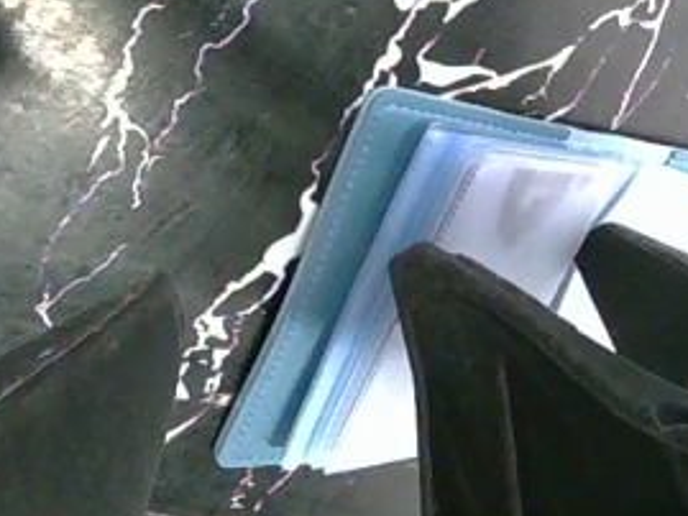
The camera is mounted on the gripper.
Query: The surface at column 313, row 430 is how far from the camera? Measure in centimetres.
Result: The depth is 25.2 cm.
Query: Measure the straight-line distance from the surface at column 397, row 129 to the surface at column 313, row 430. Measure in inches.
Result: About 3.2 in apart.
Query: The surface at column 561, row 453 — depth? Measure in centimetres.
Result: The depth is 18.0 cm.
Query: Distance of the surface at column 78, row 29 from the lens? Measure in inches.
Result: Maybe 6.8 in.
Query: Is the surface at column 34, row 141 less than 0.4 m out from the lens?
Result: Yep.
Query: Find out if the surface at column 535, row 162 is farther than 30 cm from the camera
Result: Nope.
